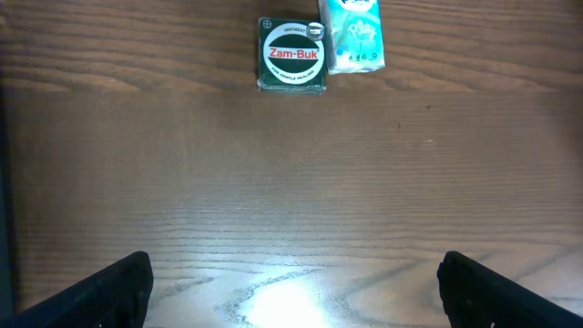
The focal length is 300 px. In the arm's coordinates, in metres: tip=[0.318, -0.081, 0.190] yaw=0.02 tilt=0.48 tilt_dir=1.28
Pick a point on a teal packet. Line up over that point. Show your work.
Teal packet: at (351, 16)
Where the gripper would land: (261, 198)
Offset right in the picture ~ 0.077 m
Offset up in the picture ~ 0.168 m
Picture right, in the arm's axes = (cos(yaw), sin(yaw)) = (cos(0.02), sin(0.02)) = (1.000, 0.020)
Picture up, in the arm's axes = (-sin(yaw), cos(yaw)) = (-0.020, 1.000)
Move = offset right * picture right + offset up * picture up = 0.077 * (1.000, 0.020) + 0.168 * (-0.020, 1.000) = (0.074, 0.170) m
Goal = tip + move = (0.318, -0.081) + (0.074, 0.170) = (0.392, 0.089) m
Distance to move = sqrt(0.074**2 + 0.170**2) = 0.185 m
Lined up to begin with (within 0.02 m)? 0.185 >= 0.02, so no
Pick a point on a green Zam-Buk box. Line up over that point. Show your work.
Green Zam-Buk box: at (292, 58)
Where the gripper would land: (261, 198)
Offset right in the picture ~ 0.026 m
Offset up in the picture ~ 0.131 m
Picture right, in the arm's axes = (cos(yaw), sin(yaw)) = (cos(0.02), sin(0.02)) = (1.000, 0.020)
Picture up, in the arm's axes = (-sin(yaw), cos(yaw)) = (-0.020, 1.000)
Move = offset right * picture right + offset up * picture up = 0.026 * (1.000, 0.020) + 0.131 * (-0.020, 1.000) = (0.023, 0.132) m
Goal = tip + move = (0.318, -0.081) + (0.023, 0.132) = (0.341, 0.051) m
Distance to move = sqrt(0.023**2 + 0.132**2) = 0.134 m
Lined up to begin with (within 0.02 m)? 0.134 >= 0.02, so no
